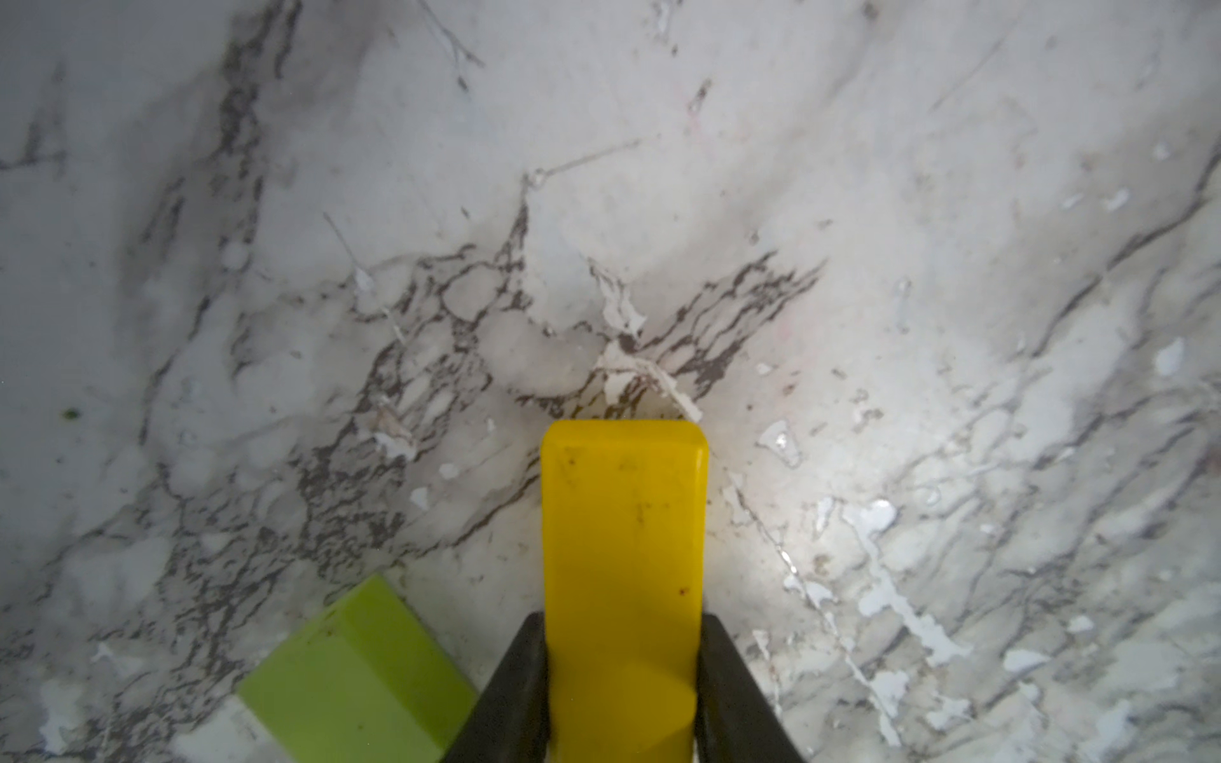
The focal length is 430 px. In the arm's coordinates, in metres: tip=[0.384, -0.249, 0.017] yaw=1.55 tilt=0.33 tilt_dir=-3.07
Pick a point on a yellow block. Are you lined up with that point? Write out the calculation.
Yellow block: at (625, 472)
Going straight down, the gripper lands at: (617, 630)
Gap right in the image ~ 0.002 m
Gap up in the image ~ 0.041 m
Image right, in the arm's axes = (cos(yaw), sin(yaw)) = (cos(1.55), sin(1.55)) = (0.021, 1.000)
Image up, in the arm's axes = (-sin(yaw), cos(yaw)) = (-1.000, 0.021)
Move = gap right * image right + gap up * image up = 0.002 * (0.021, 1.000) + 0.041 * (-1.000, 0.021) = (-0.041, 0.003) m
New position = tip + move = (0.384, -0.249) + (-0.041, 0.003) = (0.343, -0.246) m
Distance to move = sqrt((-0.041)**2 + 0.003**2) = 0.041 m
Lined up (within 0.02 m)? 0.041 >= 0.02, so no
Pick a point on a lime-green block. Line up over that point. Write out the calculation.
Lime-green block: at (358, 692)
Going straight down, the gripper lands at: (617, 630)
Gap right in the image ~ -0.052 m
Gap up in the image ~ -0.005 m
Image right, in the arm's axes = (cos(yaw), sin(yaw)) = (cos(1.55), sin(1.55)) = (0.021, 1.000)
Image up, in the arm's axes = (-sin(yaw), cos(yaw)) = (-1.000, 0.021)
Move = gap right * image right + gap up * image up = -0.052 * (0.021, 1.000) + (-0.005) * (-1.000, 0.021) = (0.004, -0.052) m
New position = tip + move = (0.384, -0.249) + (0.004, -0.052) = (0.388, -0.301) m
Distance to move = sqrt(0.004**2 + (-0.052)**2) = 0.052 m
Lined up to begin with (within 0.02 m)? 0.052 >= 0.02, so no
